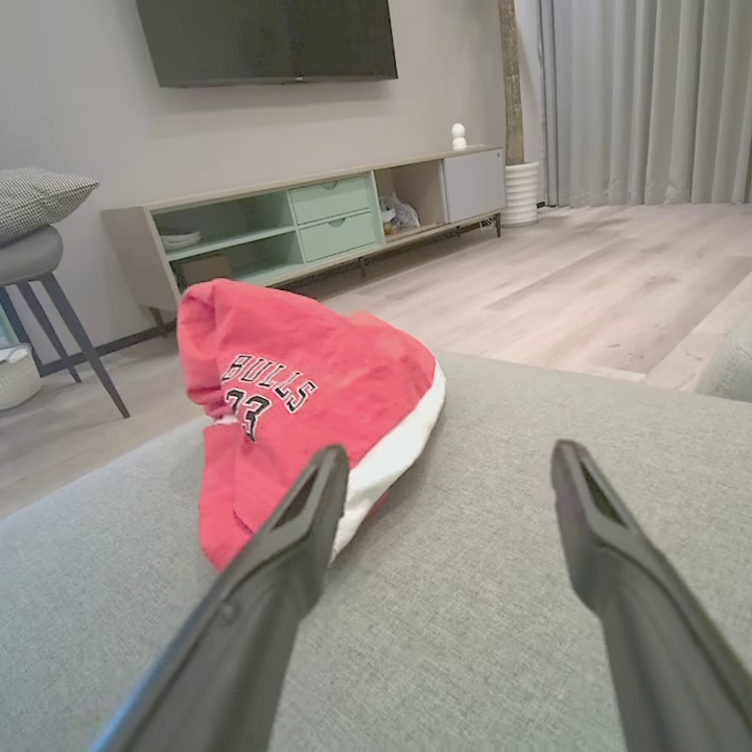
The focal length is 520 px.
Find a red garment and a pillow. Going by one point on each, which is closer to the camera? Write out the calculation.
Red garment: at (304, 377), depth: about 31.3 cm
Pillow: at (7, 202), depth: about 109.7 cm
Comparison: 31.3 < 109.7
Closer: red garment
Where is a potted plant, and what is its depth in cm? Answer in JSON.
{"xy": [522, 170], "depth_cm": 305.3}
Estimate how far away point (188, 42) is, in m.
1.84
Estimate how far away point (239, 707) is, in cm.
6.1
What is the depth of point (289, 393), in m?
0.30
